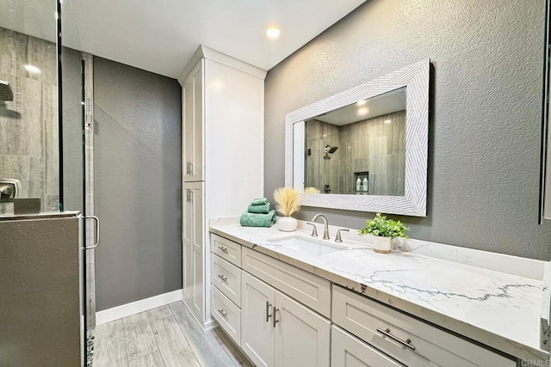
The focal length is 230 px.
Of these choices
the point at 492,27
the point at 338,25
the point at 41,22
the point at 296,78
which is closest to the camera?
the point at 492,27

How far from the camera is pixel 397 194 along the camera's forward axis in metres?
1.31

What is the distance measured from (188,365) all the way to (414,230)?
5.80ft

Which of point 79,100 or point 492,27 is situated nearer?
point 492,27

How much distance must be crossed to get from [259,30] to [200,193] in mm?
1449

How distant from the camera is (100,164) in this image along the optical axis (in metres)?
2.17

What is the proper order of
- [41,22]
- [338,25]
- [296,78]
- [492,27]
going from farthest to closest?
[296,78] → [338,25] → [41,22] → [492,27]

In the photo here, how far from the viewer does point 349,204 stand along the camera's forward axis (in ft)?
5.10

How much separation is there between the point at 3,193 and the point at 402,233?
177 cm

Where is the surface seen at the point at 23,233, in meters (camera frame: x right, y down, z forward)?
(-0.81, 0.16, 0.73)

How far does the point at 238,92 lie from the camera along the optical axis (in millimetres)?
2227

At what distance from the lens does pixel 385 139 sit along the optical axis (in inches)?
54.7

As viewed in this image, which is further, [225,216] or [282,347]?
[225,216]

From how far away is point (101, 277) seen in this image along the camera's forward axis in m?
2.14

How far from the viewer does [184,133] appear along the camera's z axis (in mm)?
2486

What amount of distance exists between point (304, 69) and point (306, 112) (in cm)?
39

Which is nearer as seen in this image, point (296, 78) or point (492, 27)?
point (492, 27)

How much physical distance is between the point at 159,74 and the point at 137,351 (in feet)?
8.53

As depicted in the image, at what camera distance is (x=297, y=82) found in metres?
2.01

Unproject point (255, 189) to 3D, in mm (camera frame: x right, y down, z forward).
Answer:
(-209, 62, 2342)

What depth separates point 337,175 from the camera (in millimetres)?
1675

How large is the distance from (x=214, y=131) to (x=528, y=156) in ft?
6.53

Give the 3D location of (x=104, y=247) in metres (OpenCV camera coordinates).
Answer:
(-1.64, 0.61, 2.17)
